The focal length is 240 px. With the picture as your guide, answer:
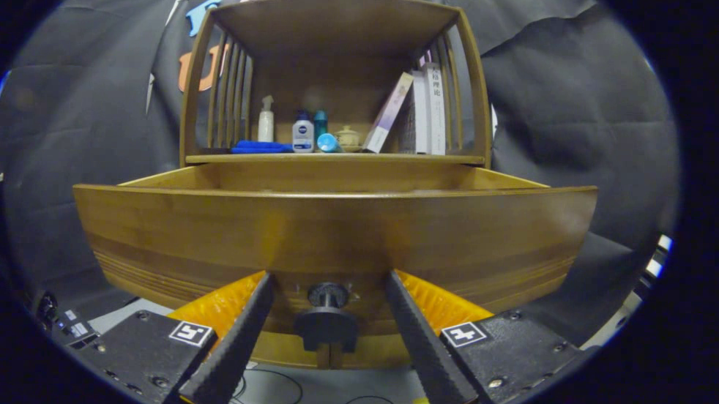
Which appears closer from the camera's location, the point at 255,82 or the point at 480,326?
the point at 480,326

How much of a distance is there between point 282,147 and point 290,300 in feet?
1.505

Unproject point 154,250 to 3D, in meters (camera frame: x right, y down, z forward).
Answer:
(-0.165, 0.052, 0.134)

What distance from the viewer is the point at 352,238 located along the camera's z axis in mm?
142

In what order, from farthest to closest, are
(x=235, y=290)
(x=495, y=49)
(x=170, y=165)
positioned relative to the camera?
(x=170, y=165) > (x=495, y=49) > (x=235, y=290)

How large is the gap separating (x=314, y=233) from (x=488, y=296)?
0.570 feet

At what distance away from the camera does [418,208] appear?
0.139 meters

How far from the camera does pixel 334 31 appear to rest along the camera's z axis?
1.463 feet

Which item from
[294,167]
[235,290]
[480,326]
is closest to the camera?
[480,326]

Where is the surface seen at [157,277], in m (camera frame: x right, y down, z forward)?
(-0.178, 0.086, 0.142)

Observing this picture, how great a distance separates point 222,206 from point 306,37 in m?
0.617

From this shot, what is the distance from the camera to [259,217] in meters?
0.132

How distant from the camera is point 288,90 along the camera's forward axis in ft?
2.029

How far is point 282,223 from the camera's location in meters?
0.134

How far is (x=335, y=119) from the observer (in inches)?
25.82

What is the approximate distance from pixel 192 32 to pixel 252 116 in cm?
97.9

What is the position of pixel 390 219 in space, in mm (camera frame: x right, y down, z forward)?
(19, 12, 140)

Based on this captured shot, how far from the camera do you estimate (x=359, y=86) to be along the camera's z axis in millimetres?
639

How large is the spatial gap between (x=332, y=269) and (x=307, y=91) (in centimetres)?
65.9

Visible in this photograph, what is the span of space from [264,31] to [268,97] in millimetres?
237

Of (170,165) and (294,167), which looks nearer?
(294,167)

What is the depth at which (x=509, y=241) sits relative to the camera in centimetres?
15.9
